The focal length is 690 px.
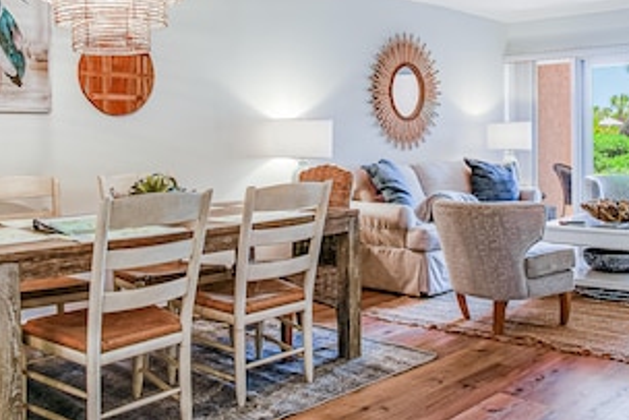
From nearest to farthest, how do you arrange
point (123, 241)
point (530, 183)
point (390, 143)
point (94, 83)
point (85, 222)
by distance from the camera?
point (123, 241) → point (85, 222) → point (94, 83) → point (390, 143) → point (530, 183)

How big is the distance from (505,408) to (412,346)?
878 mm

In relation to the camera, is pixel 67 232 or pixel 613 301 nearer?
pixel 67 232

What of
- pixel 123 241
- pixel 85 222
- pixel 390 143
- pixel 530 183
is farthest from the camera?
pixel 530 183

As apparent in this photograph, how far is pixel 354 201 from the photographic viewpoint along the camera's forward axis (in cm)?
559

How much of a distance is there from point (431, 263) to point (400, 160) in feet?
5.53

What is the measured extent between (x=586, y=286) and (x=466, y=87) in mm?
2907

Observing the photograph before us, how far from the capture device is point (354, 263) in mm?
3569

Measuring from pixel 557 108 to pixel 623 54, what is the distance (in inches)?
36.8

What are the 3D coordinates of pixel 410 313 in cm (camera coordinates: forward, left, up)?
(449, -61, -64)

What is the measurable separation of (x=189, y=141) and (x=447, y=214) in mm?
1840

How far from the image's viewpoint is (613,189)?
5770 millimetres

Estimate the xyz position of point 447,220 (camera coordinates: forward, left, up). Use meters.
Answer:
(3.94, -0.76, -0.05)

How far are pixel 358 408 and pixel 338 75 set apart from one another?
3.40 metres

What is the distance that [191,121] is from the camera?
467 centimetres

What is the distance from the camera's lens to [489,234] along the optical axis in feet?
12.5

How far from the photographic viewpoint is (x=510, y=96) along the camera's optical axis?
774cm

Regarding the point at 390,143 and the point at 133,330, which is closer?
the point at 133,330

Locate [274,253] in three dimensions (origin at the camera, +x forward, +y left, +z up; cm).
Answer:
(478, 28, -28)

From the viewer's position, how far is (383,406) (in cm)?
299

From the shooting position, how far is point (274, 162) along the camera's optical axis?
526cm

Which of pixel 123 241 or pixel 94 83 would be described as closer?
pixel 123 241

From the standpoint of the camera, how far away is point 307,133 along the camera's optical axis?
484 cm
